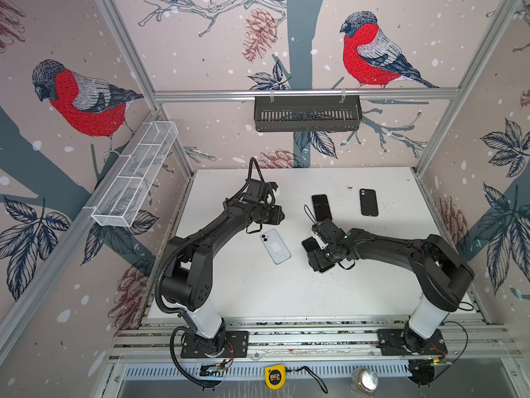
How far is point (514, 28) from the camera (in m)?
0.727
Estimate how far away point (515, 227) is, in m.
0.716
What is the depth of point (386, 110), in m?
1.022
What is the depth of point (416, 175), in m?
1.258
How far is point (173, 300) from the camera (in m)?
0.484
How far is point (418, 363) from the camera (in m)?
0.717
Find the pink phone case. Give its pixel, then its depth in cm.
(322, 212), 107.8 cm
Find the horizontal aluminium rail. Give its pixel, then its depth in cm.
(310, 93), 96.2 cm
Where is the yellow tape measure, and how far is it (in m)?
(272, 373), 0.683 m
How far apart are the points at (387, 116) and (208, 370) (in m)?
1.134
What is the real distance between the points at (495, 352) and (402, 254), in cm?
56.6
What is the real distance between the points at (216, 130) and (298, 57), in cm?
47.4
